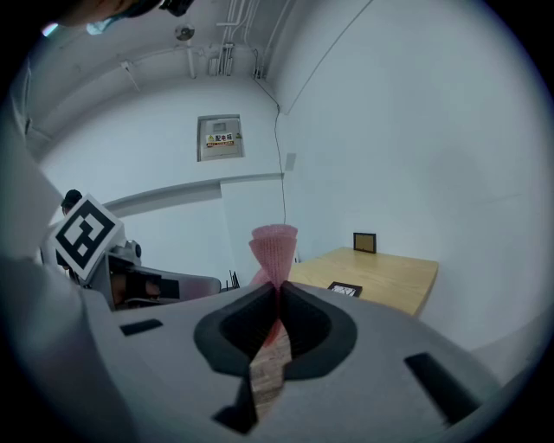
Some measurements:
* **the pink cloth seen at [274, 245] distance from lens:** 10.7 cm
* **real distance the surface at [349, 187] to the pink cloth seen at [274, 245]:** 80.7 cm
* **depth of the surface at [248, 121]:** 123.8 cm
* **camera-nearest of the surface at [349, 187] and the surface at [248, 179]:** The surface at [349, 187]
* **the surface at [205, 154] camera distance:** 113.3 cm
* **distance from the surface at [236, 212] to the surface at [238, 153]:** 61.5 cm
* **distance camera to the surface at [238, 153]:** 123.9 cm
